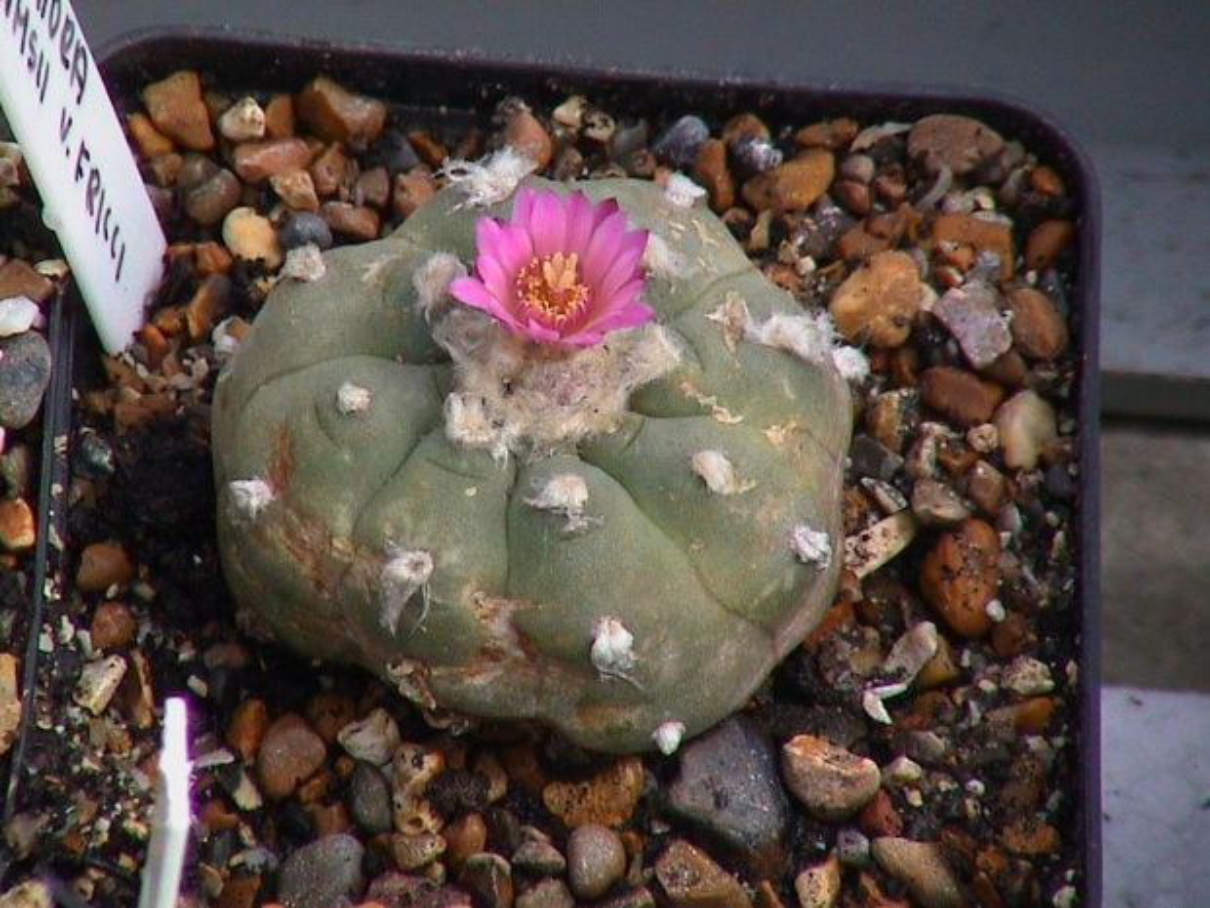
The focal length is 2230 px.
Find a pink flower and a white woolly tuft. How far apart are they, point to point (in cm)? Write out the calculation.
Pink flower: pixel (559, 270), depth: about 26.6 cm
White woolly tuft: pixel (488, 176), depth: about 28.2 cm
Gap across the image: about 1.6 cm
Depth gap = 28.2 - 26.6 = 1.6 cm
Straight-line distance = sqrt(gap across the image^2 + depth gap^2) = sqrt(1.6^2 + 1.6^2) = 2.3 cm
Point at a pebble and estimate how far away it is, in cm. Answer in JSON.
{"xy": [734, 793], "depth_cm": 29.4}
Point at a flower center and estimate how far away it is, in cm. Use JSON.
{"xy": [551, 289], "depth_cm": 26.6}
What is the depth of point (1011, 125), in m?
0.35
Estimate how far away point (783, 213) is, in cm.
34.2
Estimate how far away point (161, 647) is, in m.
0.30
